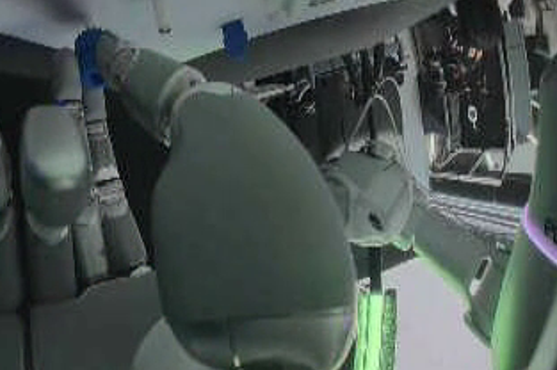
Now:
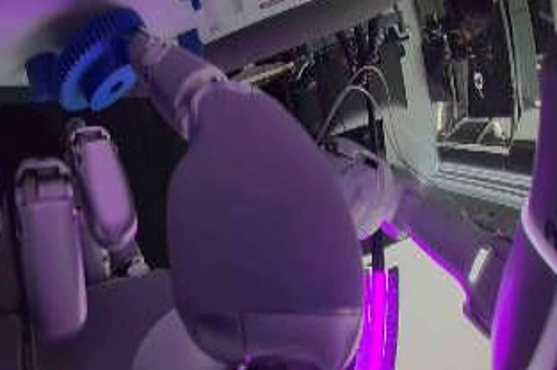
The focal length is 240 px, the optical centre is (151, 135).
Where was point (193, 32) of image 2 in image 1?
[238, 23]
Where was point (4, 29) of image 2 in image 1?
out of view
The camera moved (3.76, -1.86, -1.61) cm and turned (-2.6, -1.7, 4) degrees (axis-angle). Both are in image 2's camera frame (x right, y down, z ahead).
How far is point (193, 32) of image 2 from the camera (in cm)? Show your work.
Same point in image 1: (238, 23)
Lens distortion: too large to triangulate
Depth: about 18.9 cm
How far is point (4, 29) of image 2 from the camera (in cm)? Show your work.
Same point in image 1: out of view, so can't triangulate
Depth: about 9.5 cm
